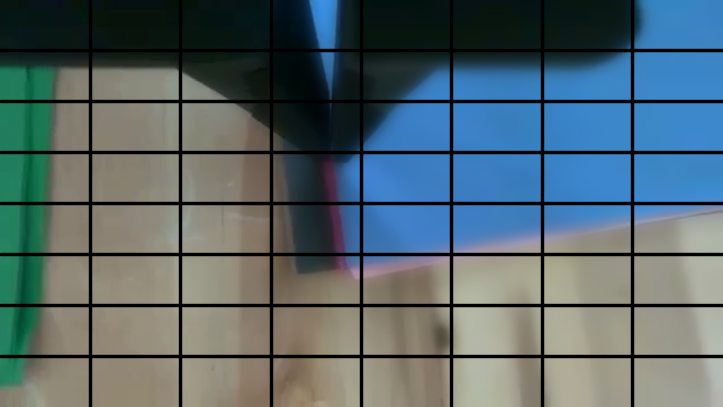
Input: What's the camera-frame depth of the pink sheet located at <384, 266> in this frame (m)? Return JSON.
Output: {"value_m": 0.114}
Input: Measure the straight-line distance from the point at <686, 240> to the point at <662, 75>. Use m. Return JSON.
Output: {"value_m": 0.061}
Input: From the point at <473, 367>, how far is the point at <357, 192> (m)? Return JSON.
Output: {"value_m": 0.067}
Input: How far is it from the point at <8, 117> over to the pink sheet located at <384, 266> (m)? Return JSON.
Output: {"value_m": 0.120}
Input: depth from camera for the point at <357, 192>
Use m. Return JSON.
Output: {"value_m": 0.115}
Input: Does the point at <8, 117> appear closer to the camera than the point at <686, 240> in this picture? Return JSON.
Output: {"value": true}
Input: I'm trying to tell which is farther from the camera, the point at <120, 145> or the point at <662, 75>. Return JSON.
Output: {"value": "point at <662, 75>"}
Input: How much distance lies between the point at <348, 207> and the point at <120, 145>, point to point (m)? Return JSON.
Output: {"value_m": 0.073}
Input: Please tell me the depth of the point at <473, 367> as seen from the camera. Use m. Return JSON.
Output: {"value_m": 0.117}
